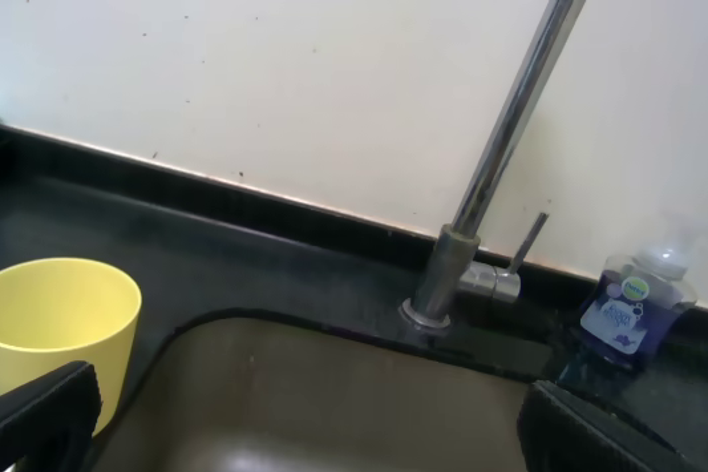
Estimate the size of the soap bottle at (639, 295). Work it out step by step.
True size ~ 14.6 cm
Edges: (596, 351), (690, 231)
Size in pixels = sqrt((690 - 596)**2 + (351 - 231)**2) = 152 px
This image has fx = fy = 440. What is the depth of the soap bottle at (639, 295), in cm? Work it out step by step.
Depth = focal length * true size / size in pixels = 440 * 14.6 / 152 = 42.3 cm
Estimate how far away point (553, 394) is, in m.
0.085
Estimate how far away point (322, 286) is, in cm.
43.3
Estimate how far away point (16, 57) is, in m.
0.454
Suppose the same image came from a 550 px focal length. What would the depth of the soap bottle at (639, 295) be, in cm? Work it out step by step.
Depth = focal length * true size / size in pixels = 550 * 14.6 / 152 = 52.8 cm
